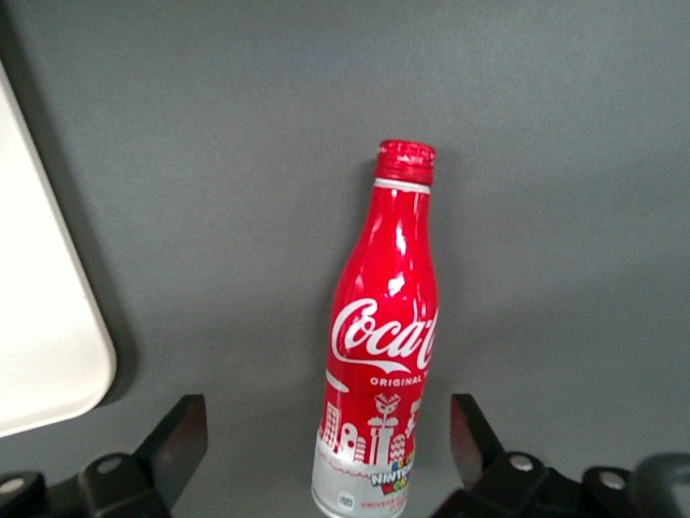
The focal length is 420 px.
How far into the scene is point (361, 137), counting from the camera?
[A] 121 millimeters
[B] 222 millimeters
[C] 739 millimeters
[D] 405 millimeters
B
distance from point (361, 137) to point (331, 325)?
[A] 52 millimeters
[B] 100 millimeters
B
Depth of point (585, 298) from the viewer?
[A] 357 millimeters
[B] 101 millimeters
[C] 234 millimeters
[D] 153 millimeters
C
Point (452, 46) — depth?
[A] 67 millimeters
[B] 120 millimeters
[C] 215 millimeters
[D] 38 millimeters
C
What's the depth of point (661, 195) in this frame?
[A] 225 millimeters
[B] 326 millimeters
A
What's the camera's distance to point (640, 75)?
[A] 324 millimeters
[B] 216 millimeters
B
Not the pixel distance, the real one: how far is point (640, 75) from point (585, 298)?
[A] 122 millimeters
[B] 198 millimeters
A
